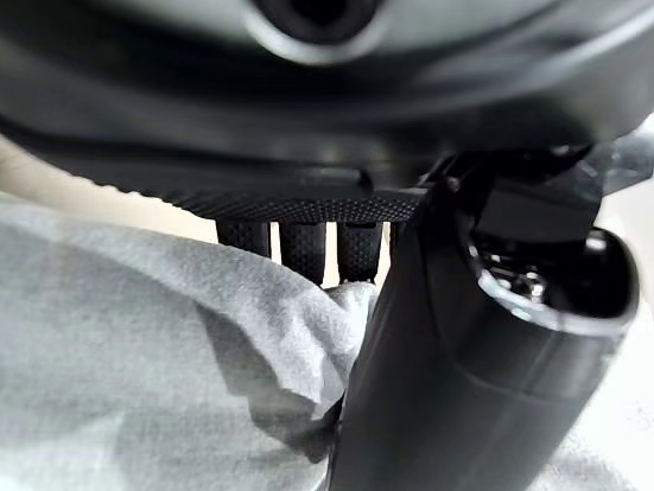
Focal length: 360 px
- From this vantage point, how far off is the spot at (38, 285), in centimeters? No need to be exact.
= 10
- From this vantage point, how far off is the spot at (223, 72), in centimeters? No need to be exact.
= 5
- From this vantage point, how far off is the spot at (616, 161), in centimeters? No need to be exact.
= 6
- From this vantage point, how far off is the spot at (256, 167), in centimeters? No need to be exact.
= 6
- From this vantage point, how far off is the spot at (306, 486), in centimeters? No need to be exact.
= 8
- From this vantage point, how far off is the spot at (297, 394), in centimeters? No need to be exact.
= 9
